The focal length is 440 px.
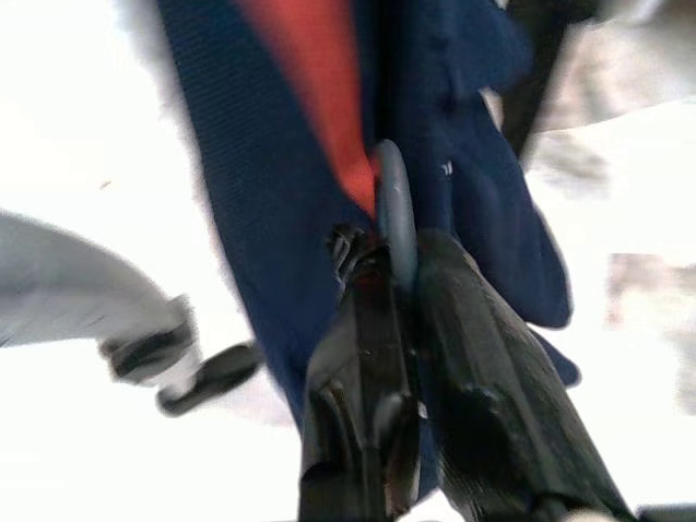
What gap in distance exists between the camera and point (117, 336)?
411 mm

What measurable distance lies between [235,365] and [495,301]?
27.52 inches

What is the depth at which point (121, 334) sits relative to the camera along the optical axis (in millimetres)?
410

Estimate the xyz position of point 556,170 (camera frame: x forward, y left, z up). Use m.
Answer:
(0.934, -0.442, 0.191)

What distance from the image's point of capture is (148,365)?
46.1 centimetres

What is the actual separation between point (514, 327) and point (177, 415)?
76.1cm

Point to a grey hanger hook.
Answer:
(396, 208)

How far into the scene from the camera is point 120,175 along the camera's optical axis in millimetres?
972

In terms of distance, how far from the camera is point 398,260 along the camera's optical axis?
7.9 cm

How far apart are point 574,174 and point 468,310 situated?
3.276 feet

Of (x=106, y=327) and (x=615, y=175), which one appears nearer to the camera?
(x=106, y=327)

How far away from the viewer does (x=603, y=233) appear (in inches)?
34.53

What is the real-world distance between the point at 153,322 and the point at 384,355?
16.57 inches

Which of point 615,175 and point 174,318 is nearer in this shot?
point 174,318

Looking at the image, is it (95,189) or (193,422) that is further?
(95,189)

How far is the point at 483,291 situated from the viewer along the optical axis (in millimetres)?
68

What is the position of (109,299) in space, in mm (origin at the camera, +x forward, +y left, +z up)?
(364, 196, -32)

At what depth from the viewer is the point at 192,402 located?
0.706 m
